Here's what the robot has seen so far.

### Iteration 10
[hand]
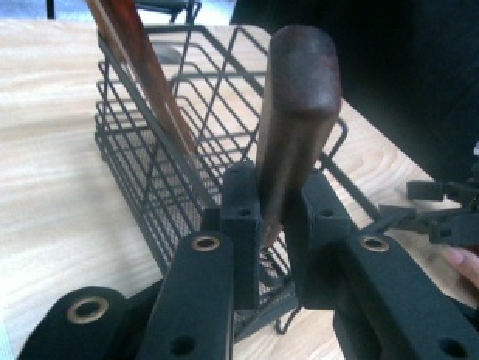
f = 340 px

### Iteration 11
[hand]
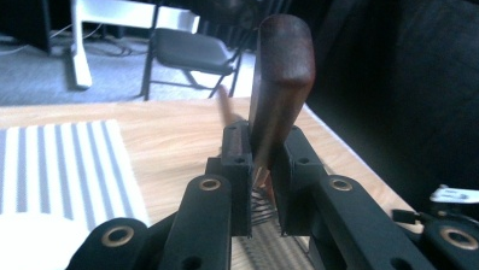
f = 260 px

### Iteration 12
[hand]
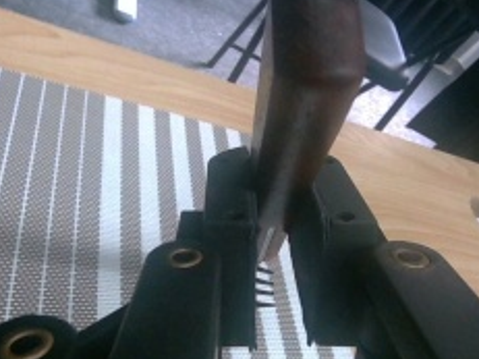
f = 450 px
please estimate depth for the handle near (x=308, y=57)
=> 5.9 centimeters, roughly.
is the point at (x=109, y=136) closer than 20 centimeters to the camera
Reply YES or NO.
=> NO
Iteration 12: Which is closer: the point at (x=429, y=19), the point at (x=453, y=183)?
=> The point at (x=453, y=183) is closest.
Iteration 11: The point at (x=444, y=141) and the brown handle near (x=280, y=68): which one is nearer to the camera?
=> Pretty sure it's the brown handle near (x=280, y=68).
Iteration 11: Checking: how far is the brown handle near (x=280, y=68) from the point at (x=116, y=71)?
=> Roughly 182.5 centimeters in a straight line.
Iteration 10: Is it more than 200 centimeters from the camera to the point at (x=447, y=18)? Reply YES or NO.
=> NO
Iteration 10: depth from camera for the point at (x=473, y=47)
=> 103.4 centimeters from the camera.
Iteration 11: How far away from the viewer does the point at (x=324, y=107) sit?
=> Roughly 162.6 centimeters from the viewpoint.
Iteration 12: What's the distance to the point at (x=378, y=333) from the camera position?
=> It's about 6.9 centimeters away.
